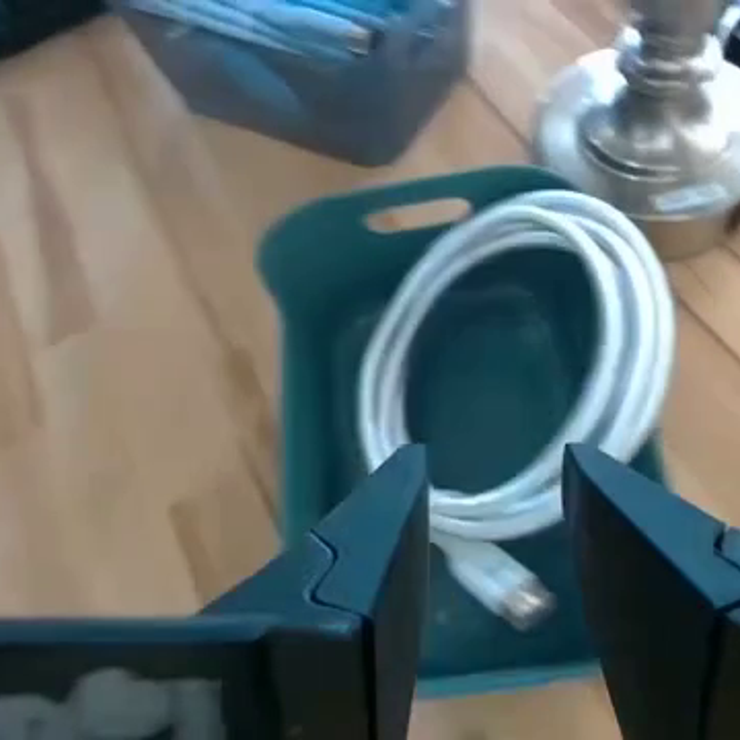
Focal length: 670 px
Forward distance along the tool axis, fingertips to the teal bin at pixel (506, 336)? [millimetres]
Roughly 225 millimetres
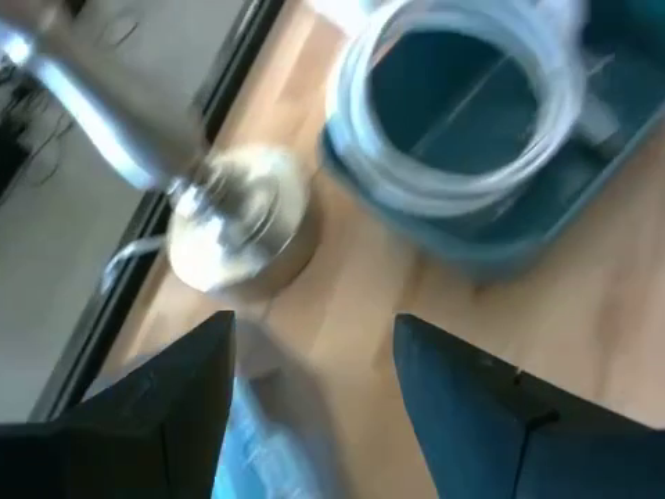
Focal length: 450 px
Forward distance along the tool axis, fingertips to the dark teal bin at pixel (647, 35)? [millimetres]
Roughly 204 millimetres
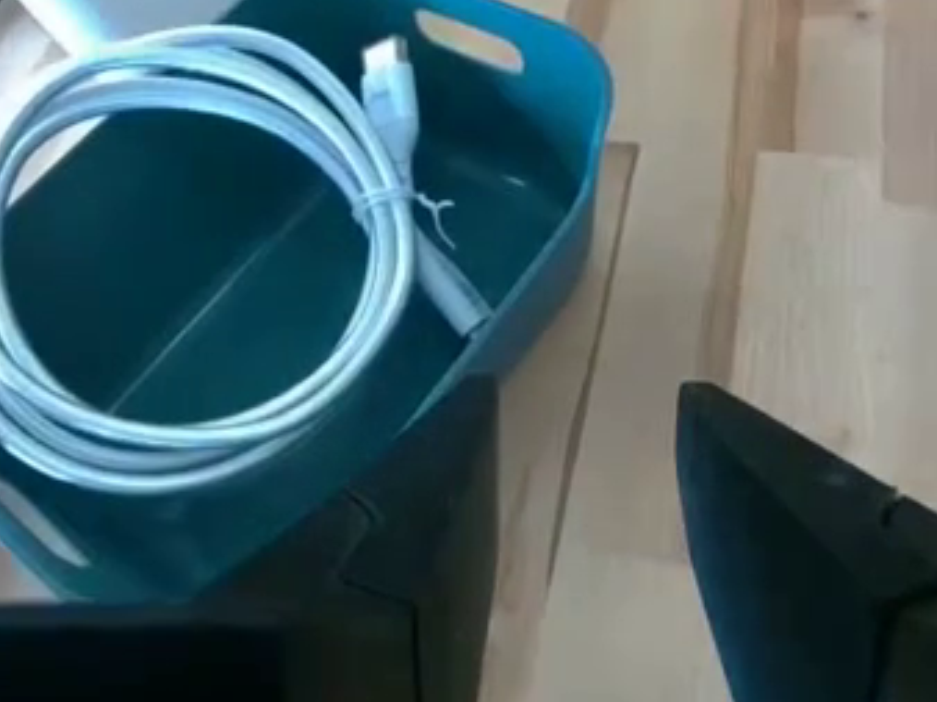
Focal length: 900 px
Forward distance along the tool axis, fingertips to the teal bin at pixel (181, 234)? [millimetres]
Roughly 207 millimetres
